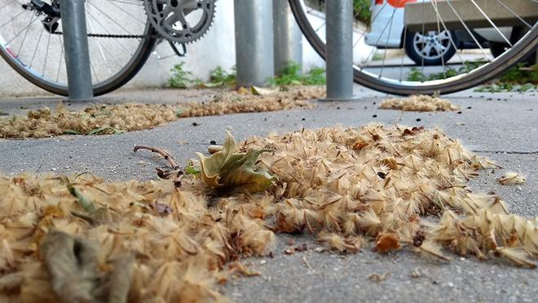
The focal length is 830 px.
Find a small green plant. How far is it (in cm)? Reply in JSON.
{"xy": [297, 77], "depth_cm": 332.0}
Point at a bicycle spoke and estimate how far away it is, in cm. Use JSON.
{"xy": [387, 41], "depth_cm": 231.6}
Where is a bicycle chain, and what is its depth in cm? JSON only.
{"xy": [111, 35], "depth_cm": 242.1}
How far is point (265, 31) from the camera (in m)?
2.94
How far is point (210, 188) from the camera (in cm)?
135.6
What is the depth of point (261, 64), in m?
2.94
